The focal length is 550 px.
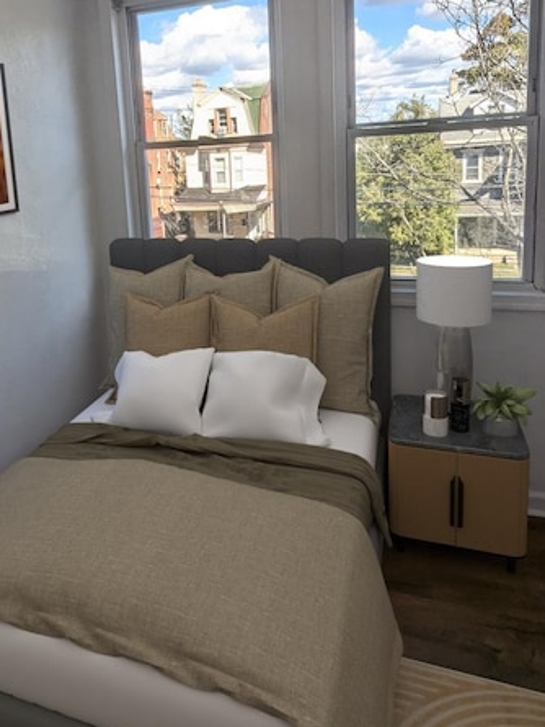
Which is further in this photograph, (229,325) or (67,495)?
(229,325)

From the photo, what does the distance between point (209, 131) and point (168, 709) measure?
238cm

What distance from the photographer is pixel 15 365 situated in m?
2.41

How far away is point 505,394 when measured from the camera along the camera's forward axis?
2.53 m

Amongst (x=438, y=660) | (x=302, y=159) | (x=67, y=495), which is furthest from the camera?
(x=302, y=159)

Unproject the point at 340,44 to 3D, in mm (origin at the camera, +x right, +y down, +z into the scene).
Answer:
(322, -1494, 2406)

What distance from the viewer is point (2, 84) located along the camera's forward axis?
6.69 feet

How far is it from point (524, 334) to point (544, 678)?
49.3 inches

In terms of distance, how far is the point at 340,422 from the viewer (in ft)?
7.83

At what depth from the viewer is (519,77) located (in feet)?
7.83

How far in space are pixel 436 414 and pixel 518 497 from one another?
0.39 meters

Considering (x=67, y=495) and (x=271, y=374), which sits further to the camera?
(x=271, y=374)

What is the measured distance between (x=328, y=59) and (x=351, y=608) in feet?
7.06

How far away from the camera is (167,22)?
2.59 m

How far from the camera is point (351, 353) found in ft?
7.99

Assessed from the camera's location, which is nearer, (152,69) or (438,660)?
(438,660)

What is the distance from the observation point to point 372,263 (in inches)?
98.9

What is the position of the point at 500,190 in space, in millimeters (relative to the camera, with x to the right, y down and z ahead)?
(1001, -804, 2556)

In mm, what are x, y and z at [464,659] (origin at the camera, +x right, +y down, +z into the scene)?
(585, 905, 2180)

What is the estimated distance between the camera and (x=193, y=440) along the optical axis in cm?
213

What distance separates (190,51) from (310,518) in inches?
90.0

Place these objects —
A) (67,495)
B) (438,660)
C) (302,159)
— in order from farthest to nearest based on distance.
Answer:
(302,159) → (438,660) → (67,495)

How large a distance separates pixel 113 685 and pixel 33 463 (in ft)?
2.82
